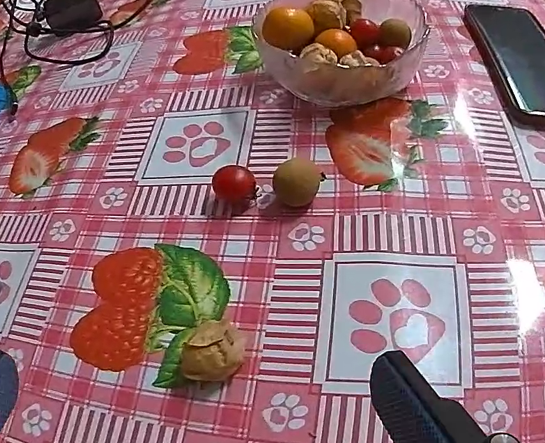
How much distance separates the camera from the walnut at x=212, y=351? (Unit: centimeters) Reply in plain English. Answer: It's roughly 17.5 cm from the lens.
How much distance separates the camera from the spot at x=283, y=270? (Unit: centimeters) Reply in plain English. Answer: It's roughly 22.2 cm from the lens.
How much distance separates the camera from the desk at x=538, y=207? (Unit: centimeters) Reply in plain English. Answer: It's roughly 22.1 cm from the lens.
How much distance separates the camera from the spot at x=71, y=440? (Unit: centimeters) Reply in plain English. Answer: It's roughly 17.7 cm from the lens.
